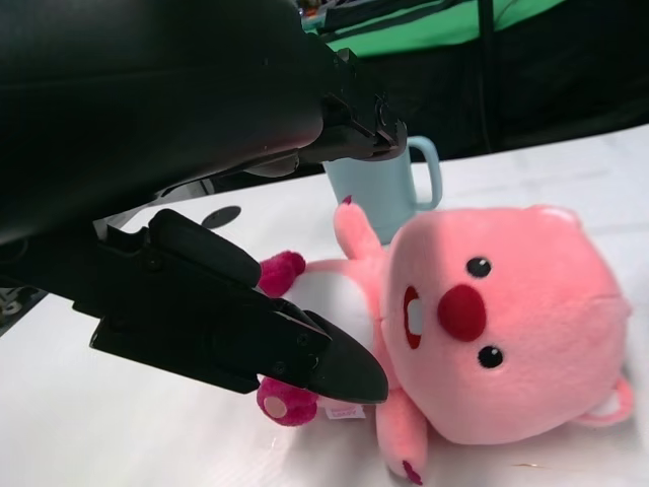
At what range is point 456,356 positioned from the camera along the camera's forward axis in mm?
178

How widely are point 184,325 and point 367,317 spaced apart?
0.123 metres

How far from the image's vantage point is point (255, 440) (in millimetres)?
252

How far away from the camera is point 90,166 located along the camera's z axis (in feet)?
0.197

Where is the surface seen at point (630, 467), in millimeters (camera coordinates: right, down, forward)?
(138, 103, 183)

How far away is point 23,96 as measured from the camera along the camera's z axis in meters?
0.052

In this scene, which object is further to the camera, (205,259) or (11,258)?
(205,259)

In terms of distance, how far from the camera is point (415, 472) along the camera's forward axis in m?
0.188

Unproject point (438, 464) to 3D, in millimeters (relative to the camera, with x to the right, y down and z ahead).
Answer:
(56, 115, 208)

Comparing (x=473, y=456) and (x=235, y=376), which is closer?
(x=235, y=376)

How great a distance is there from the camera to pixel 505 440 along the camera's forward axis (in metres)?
0.182

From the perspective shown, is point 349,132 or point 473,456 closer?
point 349,132

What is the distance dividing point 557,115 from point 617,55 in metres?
0.117

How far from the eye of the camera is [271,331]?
10.1 centimetres

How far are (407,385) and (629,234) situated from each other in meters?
0.241

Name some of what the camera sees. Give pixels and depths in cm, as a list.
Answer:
- doll (497, 324): 17.5 cm

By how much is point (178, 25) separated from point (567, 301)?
18.0 centimetres

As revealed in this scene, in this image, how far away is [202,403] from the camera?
289 millimetres
